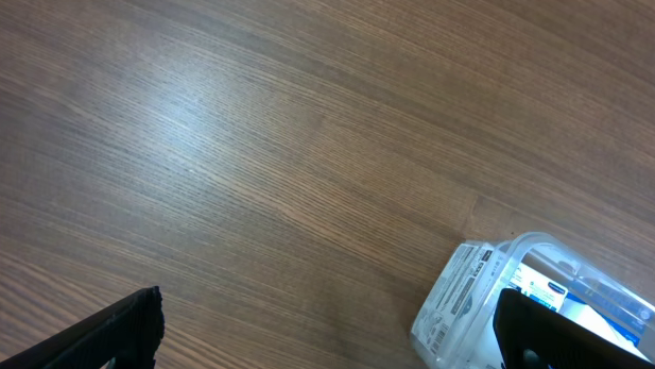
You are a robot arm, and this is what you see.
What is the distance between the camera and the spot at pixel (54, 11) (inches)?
11.8 inches.
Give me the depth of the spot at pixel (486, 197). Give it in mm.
323 millimeters.
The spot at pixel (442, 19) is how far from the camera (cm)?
33.3 centimeters.
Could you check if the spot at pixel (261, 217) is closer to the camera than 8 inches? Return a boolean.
False
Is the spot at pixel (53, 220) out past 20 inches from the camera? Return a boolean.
False
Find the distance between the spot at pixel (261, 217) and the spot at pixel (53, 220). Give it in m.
0.172 meters.
